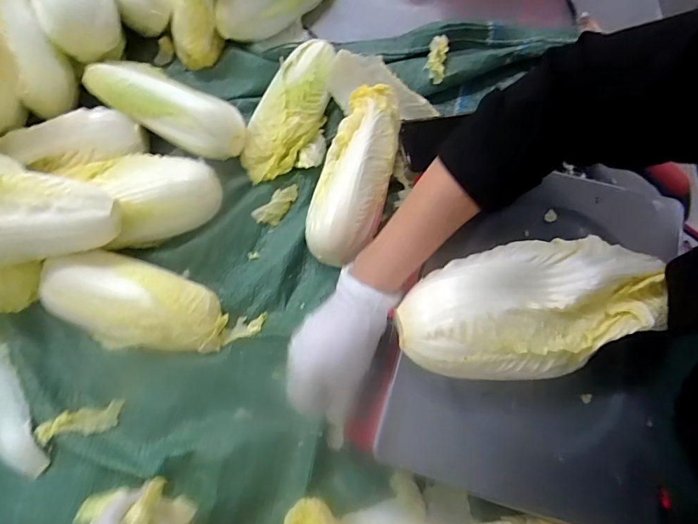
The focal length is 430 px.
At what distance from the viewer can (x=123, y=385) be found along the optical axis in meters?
0.446

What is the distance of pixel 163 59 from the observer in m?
0.602

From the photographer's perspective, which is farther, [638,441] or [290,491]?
[290,491]

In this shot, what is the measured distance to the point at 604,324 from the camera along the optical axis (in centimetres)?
31.1

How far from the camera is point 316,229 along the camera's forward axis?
0.447 meters

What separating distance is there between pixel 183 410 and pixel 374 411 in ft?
0.662

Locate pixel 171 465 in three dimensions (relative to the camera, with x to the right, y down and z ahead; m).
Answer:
(-0.172, 0.197, 0.416)

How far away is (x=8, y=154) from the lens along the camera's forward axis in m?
0.484

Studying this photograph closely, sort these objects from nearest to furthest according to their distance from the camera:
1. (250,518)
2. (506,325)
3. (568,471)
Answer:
(506,325), (568,471), (250,518)

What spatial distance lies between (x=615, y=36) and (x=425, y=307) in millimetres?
235

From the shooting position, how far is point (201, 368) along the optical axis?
1.464 feet

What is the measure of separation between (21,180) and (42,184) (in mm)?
17

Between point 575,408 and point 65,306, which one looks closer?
point 575,408

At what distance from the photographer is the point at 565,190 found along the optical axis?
40.6cm

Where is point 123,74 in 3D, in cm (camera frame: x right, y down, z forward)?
(-26.2, -21.8, 49.7)

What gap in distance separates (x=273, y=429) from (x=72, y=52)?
50.4cm

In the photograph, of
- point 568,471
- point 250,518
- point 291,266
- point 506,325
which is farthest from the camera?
point 291,266

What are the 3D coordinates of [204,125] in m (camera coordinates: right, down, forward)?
(-0.159, -0.149, 0.468)

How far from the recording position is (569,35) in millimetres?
553

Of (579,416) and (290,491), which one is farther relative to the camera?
(290,491)

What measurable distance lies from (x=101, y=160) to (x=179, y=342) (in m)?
0.224

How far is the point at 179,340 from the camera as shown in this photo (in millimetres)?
428

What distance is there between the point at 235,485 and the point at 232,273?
21.9cm
